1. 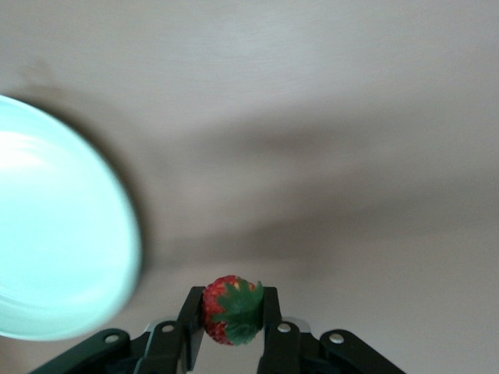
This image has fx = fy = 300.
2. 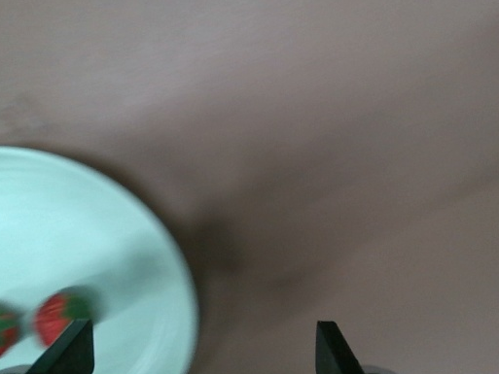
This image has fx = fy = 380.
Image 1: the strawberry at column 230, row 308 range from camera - 0.136 m.
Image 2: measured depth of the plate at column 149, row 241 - 0.214 m.
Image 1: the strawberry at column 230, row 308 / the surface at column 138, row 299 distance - 0.160 m.
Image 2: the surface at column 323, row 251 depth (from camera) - 0.245 m.
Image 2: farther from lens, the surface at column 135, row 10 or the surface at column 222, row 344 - The surface at column 222, row 344.
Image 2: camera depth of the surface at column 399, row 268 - 0.255 m.
